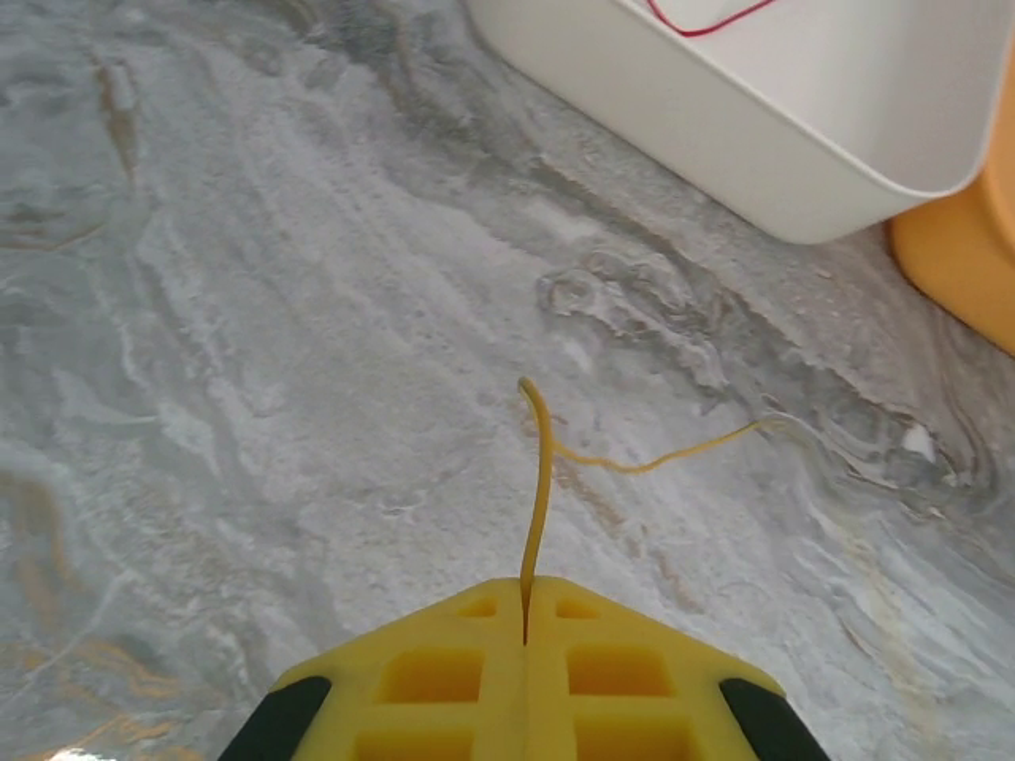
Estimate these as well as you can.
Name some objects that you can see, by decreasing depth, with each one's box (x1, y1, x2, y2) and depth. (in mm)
- white plastic bin: [465, 0, 1015, 243]; 353 mm
- orange plastic container: [890, 59, 1015, 355]; 306 mm

